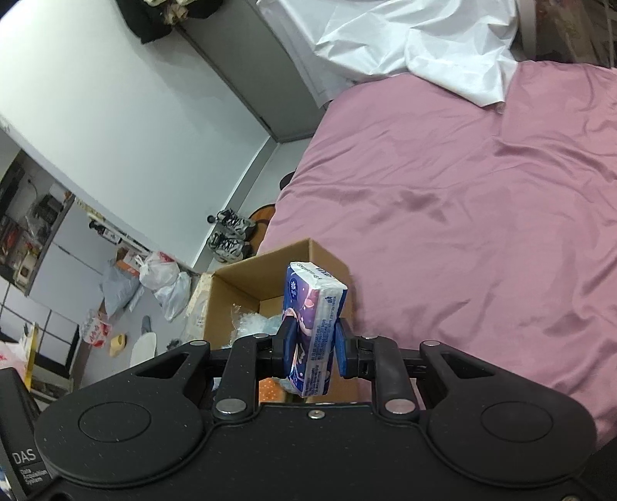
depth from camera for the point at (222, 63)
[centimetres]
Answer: The point at (222, 63) lies at roughly 119.2 cm from the camera.
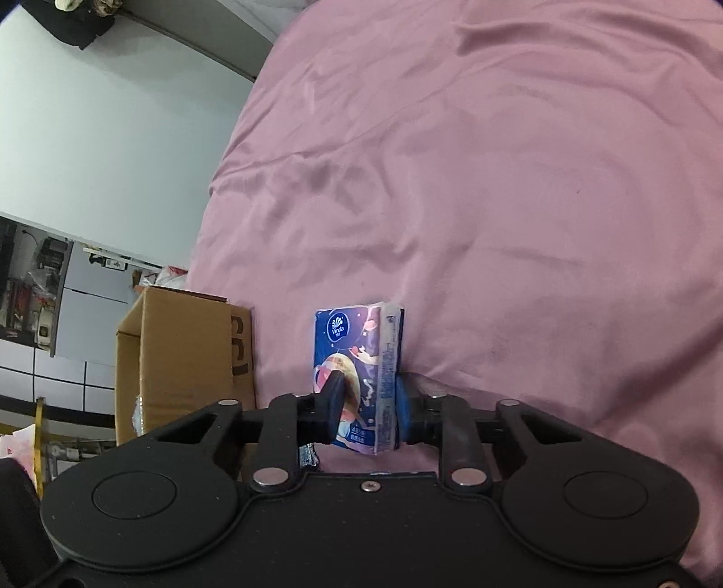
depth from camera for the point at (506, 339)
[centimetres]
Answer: The point at (506, 339) lies at roughly 12.4 cm from the camera.
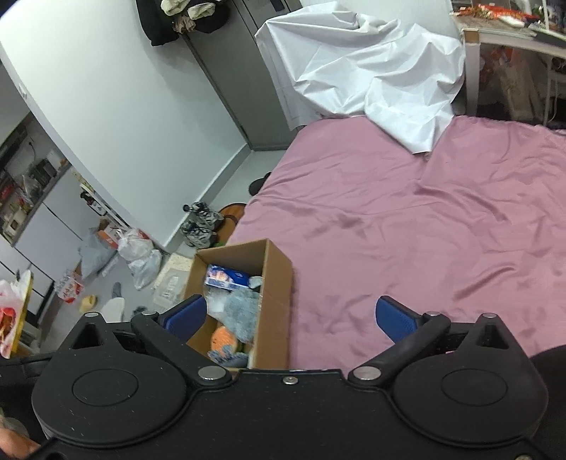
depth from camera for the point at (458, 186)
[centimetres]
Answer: The point at (458, 186) lies at roughly 39.3 cm from the camera.
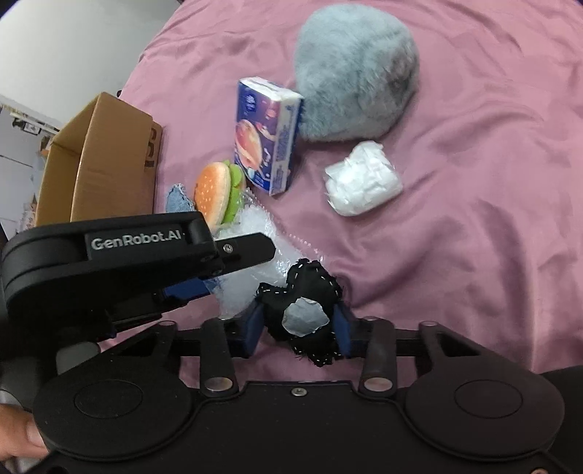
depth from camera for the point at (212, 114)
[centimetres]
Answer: The point at (212, 114) lies at roughly 23.5 cm from the camera.
